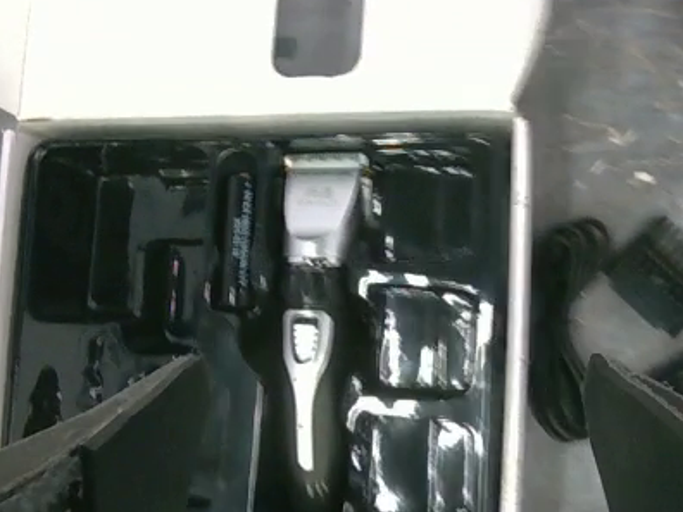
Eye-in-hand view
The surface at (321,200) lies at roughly 33.7 cm from the camera.
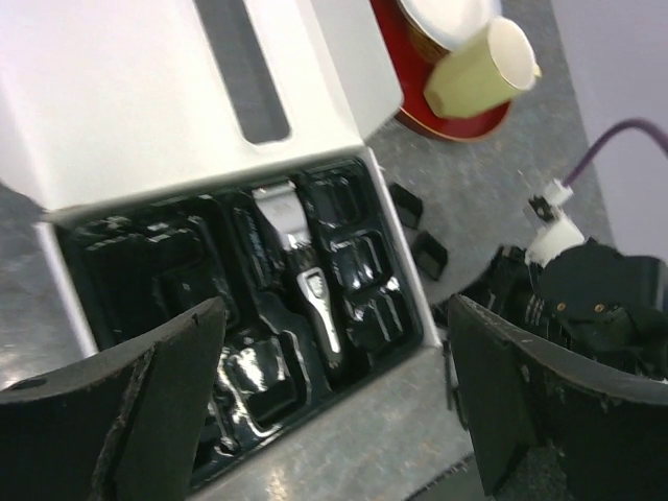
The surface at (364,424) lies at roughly 41.2 cm from the camera.
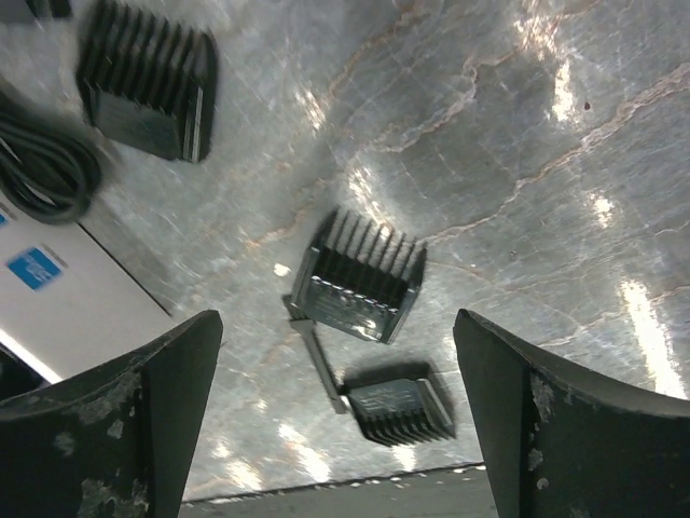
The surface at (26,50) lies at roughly 16.2 cm from the camera.
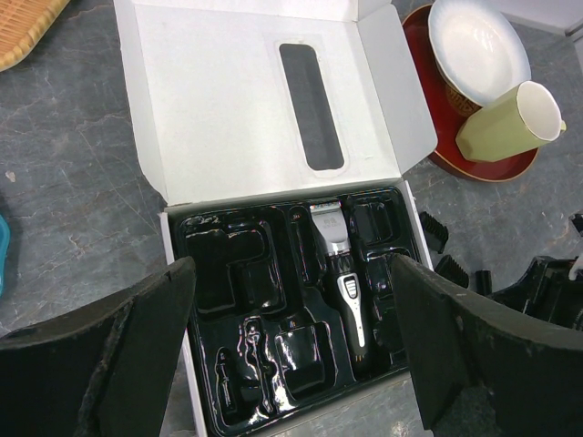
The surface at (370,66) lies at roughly 43.0 cm from the camera.
